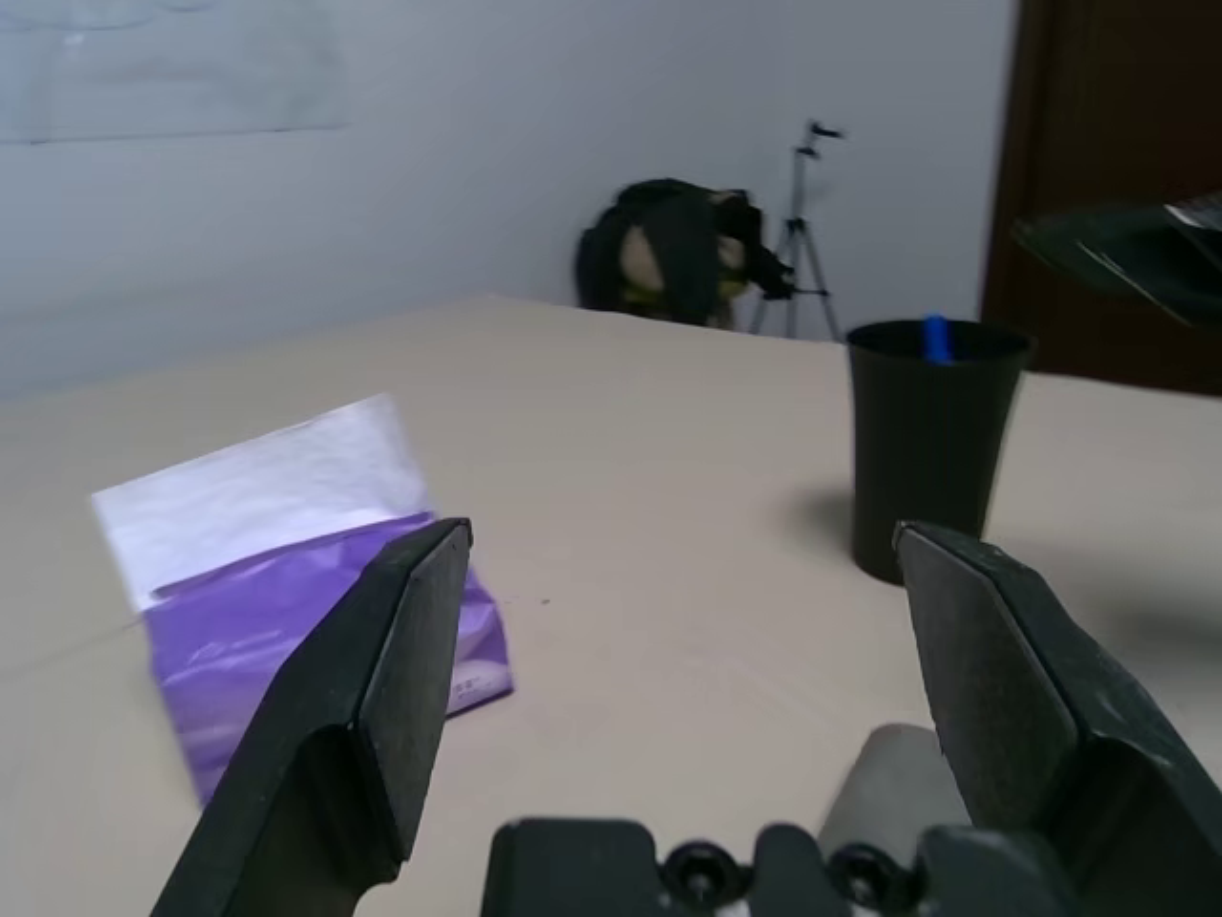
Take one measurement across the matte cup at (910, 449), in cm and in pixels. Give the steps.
Physical span ≈ 6.7 cm
Edge pixels: (853, 451), (1000, 447)
Span in the image = √((1000 - 853)² + (451 - 447)²) = 147 px
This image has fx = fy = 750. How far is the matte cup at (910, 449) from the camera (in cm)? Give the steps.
Distance from the camera = focal length × physical span / span in the image = 750 × 6.7 / 147 = 34.2 cm
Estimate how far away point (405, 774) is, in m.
0.09
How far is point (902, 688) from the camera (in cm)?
30.0
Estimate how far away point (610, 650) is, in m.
0.33
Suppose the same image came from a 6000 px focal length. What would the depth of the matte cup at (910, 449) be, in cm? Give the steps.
Distance from the camera = focal length × physical span / span in the image = 6000 × 6.7 / 147 = 273.5 cm
